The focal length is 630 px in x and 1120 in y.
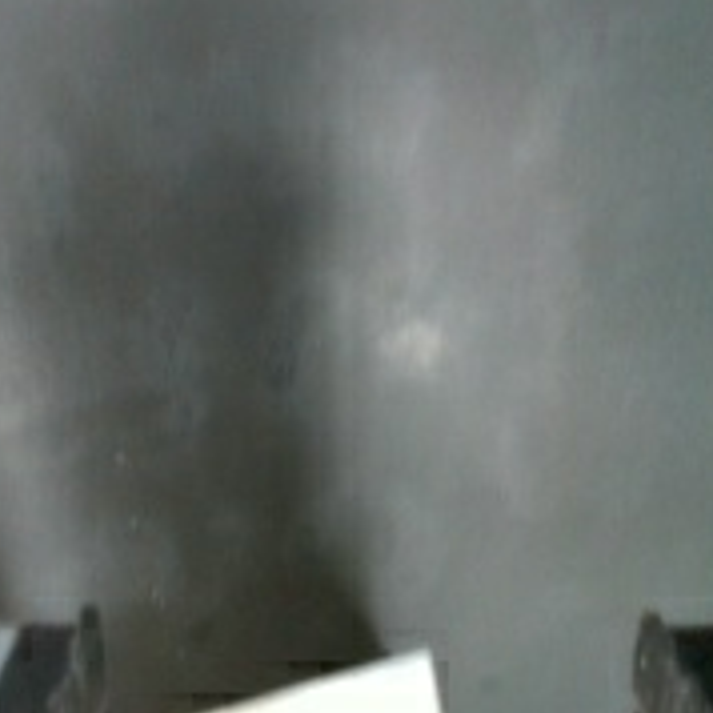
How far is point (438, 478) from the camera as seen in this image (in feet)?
0.549

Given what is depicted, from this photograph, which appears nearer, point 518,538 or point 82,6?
point 82,6

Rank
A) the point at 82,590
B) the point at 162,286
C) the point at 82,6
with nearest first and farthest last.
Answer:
the point at 82,6
the point at 162,286
the point at 82,590

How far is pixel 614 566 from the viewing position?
0.191 meters

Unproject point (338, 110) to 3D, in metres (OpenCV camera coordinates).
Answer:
(-0.004, -0.028, 0.127)

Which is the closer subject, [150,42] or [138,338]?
[150,42]

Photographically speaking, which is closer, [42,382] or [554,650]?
[42,382]

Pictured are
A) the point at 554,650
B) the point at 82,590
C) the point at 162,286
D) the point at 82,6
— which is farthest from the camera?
the point at 554,650

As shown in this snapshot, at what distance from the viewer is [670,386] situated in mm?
169

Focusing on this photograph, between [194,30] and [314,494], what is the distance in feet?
0.241

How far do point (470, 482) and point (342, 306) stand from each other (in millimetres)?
49

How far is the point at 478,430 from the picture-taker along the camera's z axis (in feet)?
0.537

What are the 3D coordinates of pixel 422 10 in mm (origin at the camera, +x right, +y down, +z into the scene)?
(13, -38, 123)

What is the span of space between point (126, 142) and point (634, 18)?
0.339 feet

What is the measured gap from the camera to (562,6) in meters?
0.128

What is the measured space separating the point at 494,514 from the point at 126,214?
0.106 metres

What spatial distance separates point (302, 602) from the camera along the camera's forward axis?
0.175 meters

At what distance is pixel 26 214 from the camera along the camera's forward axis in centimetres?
12.3

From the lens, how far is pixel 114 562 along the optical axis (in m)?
0.158

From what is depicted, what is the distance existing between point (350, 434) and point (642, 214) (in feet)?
0.242

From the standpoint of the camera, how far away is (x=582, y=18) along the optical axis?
0.129 meters

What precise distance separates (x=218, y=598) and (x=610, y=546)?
4.41 inches

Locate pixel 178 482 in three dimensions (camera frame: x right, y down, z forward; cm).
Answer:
(-4.4, 1.7, 15.3)
